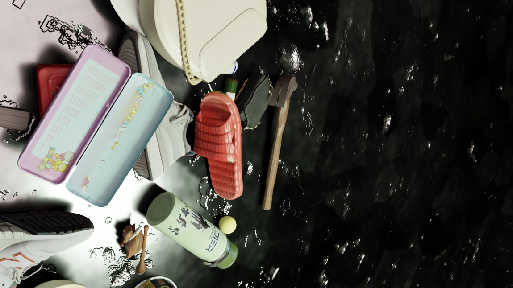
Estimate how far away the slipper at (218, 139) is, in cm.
82.7
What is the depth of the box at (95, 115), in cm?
60.8
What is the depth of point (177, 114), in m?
0.69
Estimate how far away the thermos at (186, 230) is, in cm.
86.3
